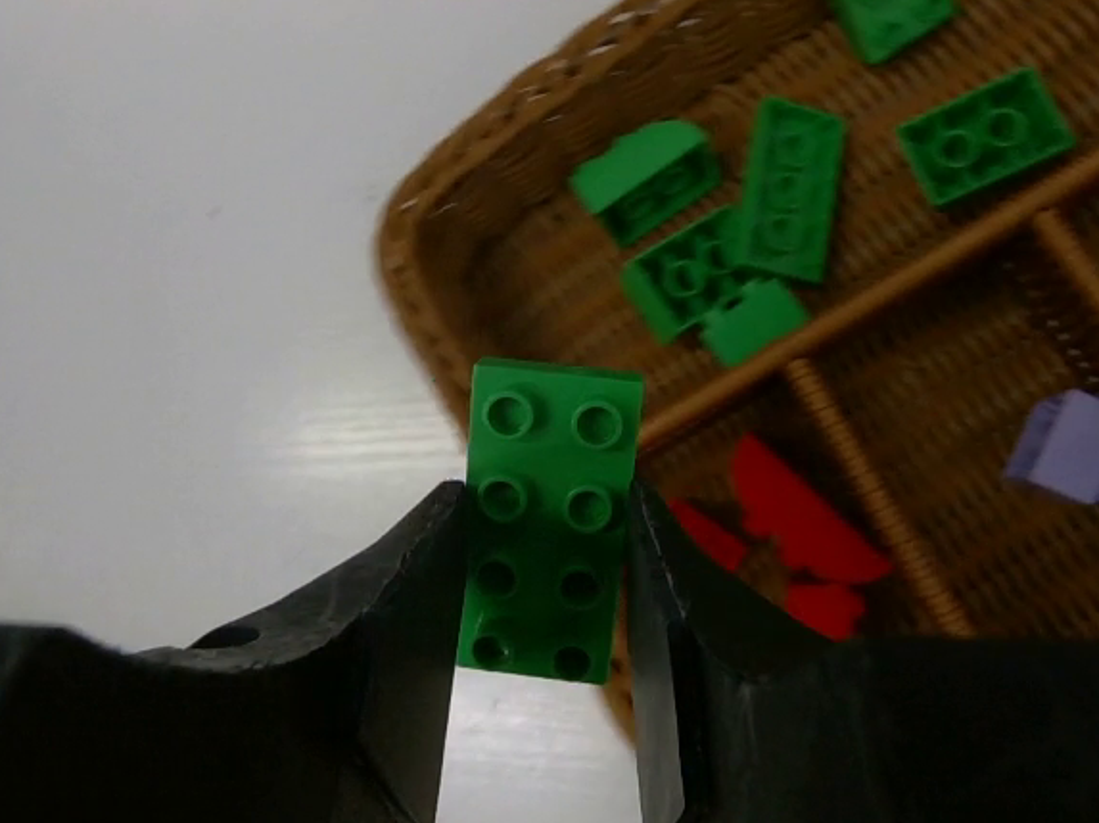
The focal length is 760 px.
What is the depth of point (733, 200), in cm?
28.9
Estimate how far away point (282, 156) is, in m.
0.344
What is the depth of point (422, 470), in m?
0.320
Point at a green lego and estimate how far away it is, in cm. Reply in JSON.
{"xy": [551, 426], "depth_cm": 13.7}
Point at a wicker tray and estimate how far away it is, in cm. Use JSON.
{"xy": [965, 315], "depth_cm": 27.1}
